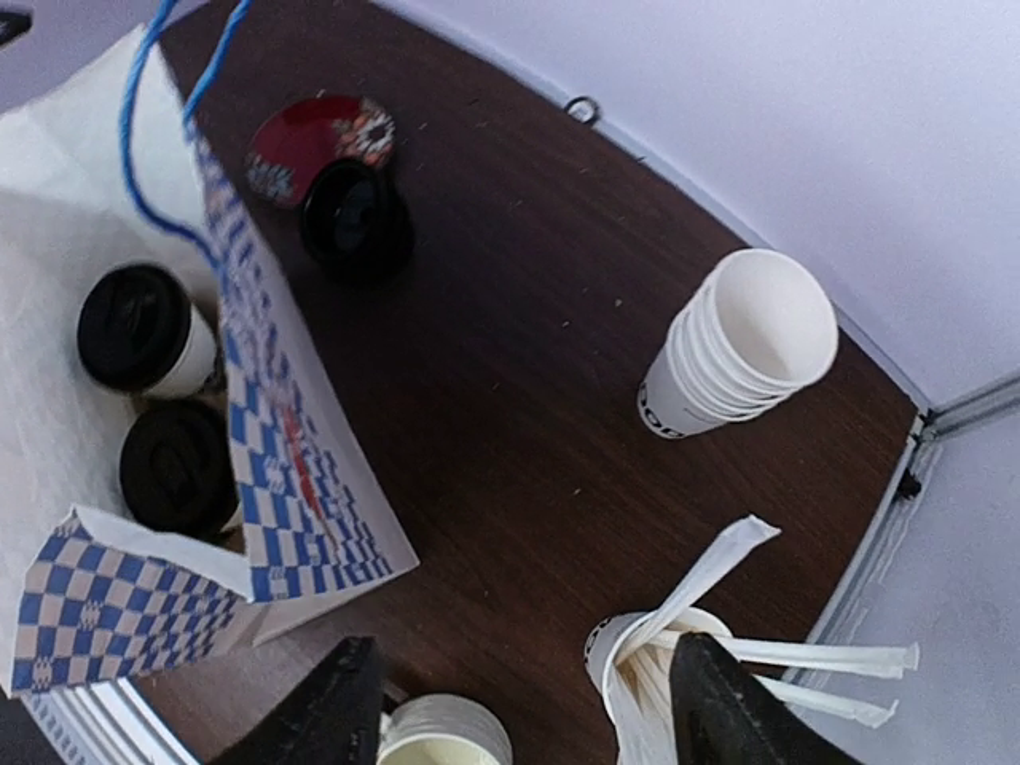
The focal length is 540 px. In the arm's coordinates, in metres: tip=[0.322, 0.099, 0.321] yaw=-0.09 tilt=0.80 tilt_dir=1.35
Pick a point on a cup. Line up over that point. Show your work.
Cup: pixel (440, 729)
Going straight down, the gripper lands at: (473, 606)
Offset right in the image: about -0.023 m
Offset up in the image: about -0.076 m
Image right, in the arm's axes = (cos(yaw), sin(yaw)) = (cos(-0.09), sin(-0.09)) = (0.996, -0.090)
Image up, in the arm's axes = (-sin(yaw), cos(yaw)) = (0.090, 0.996)
Move = offset right * image right + offset up * image up = -0.023 * (0.996, -0.090) + (-0.076) * (0.090, 0.996) = (-0.030, -0.074) m
New position = tip + move = (0.322, 0.099) + (-0.030, -0.074) = (0.292, 0.025) m
Distance to move = sqrt((-0.030)^2 + (-0.074)^2) = 0.080 m
Lined up to begin with (within 0.02 m)? 0.080 >= 0.02, so no
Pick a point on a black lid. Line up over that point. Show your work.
Black lid: pixel (136, 314)
Going straight down, the gripper lands at: (473, 606)
Offset right in the image: about -0.222 m
Offset up in the image: about 0.162 m
Image right, in the arm's axes = (cos(yaw), sin(yaw)) = (cos(-0.09), sin(-0.09)) = (0.996, -0.090)
Image up, in the arm's axes = (-sin(yaw), cos(yaw)) = (0.090, 0.996)
Move = offset right * image right + offset up * image up = -0.222 * (0.996, -0.090) + 0.162 * (0.090, 0.996) = (-0.207, 0.181) m
New position = tip + move = (0.322, 0.099) + (-0.207, 0.181) = (0.115, 0.280) m
Distance to move = sqrt((-0.207)^2 + 0.181^2) = 0.275 m
Lined up to begin with (within 0.02 m)? 0.275 >= 0.02, so no
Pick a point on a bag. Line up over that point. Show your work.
Bag: pixel (107, 598)
Going straight down, the gripper lands at: (473, 606)
Offset right in the image: about -0.151 m
Offset up in the image: about -0.003 m
Image right, in the arm's axes = (cos(yaw), sin(yaw)) = (cos(-0.09), sin(-0.09)) = (0.996, -0.090)
Image up, in the arm's axes = (-sin(yaw), cos(yaw)) = (0.090, 0.996)
Move = offset right * image right + offset up * image up = -0.151 * (0.996, -0.090) + (-0.003) * (0.090, 0.996) = (-0.151, 0.011) m
New position = tip + move = (0.322, 0.099) + (-0.151, 0.011) = (0.171, 0.110) m
Distance to move = sqrt((-0.151)^2 + 0.011^2) = 0.151 m
Lined up to begin with (within 0.02 m)? 0.151 >= 0.02, so no
